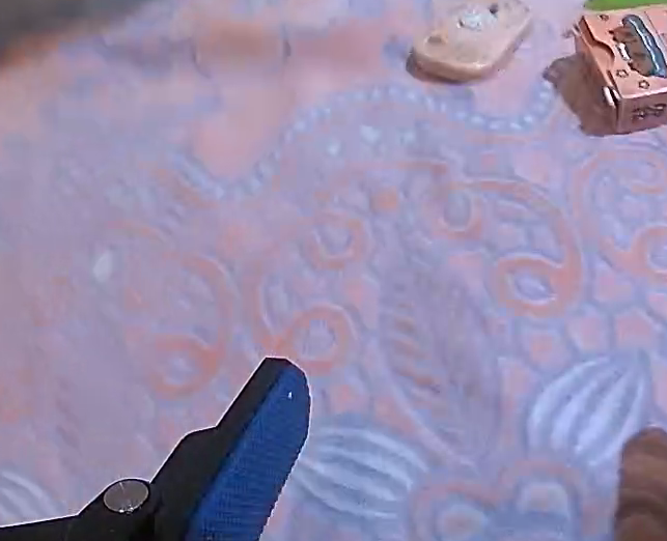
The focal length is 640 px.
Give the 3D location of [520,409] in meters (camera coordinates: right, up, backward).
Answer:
(0.042, -0.033, -0.140)

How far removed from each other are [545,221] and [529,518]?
0.086m

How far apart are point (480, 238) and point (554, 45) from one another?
0.104 meters

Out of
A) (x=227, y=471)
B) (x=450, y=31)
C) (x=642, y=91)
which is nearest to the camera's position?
(x=227, y=471)

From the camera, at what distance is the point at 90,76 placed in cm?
28.7

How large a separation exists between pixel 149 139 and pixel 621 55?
179 mm

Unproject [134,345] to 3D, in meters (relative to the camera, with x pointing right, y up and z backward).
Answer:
(-0.059, -0.022, -0.181)

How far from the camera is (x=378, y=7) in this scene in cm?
24.7

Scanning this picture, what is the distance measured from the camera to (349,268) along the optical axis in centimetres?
18.0

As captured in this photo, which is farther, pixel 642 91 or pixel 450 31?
pixel 450 31

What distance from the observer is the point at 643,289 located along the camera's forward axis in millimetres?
151

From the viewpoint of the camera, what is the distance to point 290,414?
0.114 meters

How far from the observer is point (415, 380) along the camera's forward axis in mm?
153

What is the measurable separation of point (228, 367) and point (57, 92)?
0.639ft

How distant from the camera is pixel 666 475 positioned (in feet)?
0.393

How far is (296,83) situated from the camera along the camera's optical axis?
0.802ft

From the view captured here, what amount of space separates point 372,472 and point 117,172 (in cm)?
15.5

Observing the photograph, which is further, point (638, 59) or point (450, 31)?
point (450, 31)

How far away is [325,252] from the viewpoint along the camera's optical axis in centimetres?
18.6

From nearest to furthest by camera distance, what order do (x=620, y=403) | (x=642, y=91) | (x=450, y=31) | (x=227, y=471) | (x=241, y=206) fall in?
1. (x=227, y=471)
2. (x=620, y=403)
3. (x=642, y=91)
4. (x=241, y=206)
5. (x=450, y=31)

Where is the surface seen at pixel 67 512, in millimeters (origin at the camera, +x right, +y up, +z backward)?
(-73, -63, -150)

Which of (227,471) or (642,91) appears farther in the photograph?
(642,91)

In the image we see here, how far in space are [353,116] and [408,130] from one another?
0.023m
